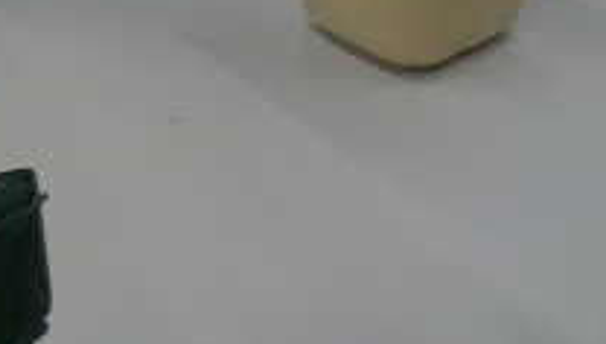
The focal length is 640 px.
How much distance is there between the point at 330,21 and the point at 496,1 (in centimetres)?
7.3

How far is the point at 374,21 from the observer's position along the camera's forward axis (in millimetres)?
262

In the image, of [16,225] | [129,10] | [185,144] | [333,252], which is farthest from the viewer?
[129,10]

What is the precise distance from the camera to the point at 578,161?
22.7 cm

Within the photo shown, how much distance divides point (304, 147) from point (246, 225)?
4.5 cm

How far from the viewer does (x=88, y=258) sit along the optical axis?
195mm

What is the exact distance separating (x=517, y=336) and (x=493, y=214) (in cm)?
4.8

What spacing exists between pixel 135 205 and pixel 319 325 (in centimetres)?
7.8

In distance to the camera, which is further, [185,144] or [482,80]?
[482,80]

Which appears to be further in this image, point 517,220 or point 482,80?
point 482,80

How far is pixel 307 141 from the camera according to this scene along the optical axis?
239 mm

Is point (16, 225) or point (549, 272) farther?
point (549, 272)

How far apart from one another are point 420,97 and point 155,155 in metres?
0.109

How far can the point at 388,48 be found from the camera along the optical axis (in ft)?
0.865

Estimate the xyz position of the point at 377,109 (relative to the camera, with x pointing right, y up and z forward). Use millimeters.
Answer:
(30, 25, 254)

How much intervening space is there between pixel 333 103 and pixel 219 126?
0.048m

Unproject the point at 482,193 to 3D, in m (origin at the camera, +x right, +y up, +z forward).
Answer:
(0.060, -0.007, 0.215)

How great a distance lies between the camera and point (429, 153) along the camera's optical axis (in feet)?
0.761

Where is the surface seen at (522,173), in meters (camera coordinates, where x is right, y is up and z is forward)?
(0.077, 0.000, 0.223)

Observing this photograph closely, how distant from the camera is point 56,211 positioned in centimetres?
21.1

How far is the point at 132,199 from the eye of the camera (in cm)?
21.5

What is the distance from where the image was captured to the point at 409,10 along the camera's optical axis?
0.249 m

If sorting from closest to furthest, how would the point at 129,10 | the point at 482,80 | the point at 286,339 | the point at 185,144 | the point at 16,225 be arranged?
1. the point at 16,225
2. the point at 286,339
3. the point at 185,144
4. the point at 482,80
5. the point at 129,10
